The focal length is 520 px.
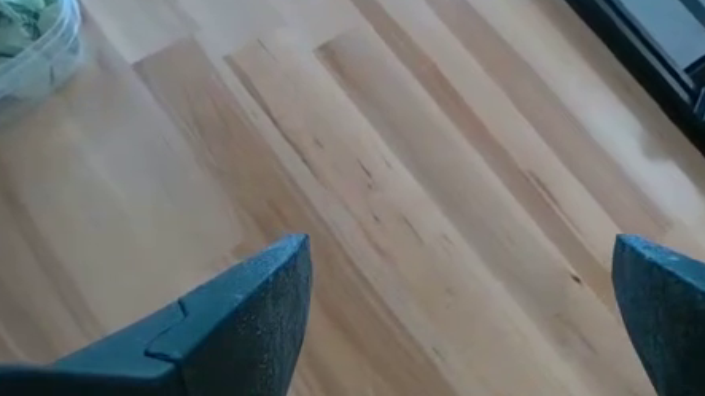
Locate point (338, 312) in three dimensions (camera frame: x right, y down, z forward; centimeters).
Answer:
(-0.6, 5.9, 27.7)

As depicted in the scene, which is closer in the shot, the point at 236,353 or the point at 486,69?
the point at 236,353

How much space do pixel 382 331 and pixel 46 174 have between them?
0.612ft

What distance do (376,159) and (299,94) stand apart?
0.195 ft

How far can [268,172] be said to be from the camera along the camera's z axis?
29.3cm

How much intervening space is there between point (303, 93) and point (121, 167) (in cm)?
10.4

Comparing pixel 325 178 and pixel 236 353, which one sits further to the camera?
pixel 325 178

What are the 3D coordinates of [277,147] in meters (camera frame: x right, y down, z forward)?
(-0.041, -0.029, 0.298)

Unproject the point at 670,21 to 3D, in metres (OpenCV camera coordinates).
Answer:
(1.018, -0.565, 1.501)

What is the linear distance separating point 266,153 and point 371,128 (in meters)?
0.063

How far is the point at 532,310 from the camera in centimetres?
29.1

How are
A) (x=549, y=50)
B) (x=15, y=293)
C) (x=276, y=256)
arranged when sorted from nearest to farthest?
(x=276, y=256)
(x=15, y=293)
(x=549, y=50)

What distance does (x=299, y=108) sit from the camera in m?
0.306

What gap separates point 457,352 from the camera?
27.9 centimetres

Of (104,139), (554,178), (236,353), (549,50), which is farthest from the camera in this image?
(549,50)

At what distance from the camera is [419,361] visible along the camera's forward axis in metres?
0.276

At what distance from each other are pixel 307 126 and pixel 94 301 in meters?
0.137

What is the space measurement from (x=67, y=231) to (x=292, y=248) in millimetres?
212

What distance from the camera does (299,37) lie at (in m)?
0.319

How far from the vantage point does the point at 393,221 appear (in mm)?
295

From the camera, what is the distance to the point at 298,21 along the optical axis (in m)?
0.322

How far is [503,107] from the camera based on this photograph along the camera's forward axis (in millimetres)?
326

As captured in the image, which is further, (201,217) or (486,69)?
(486,69)
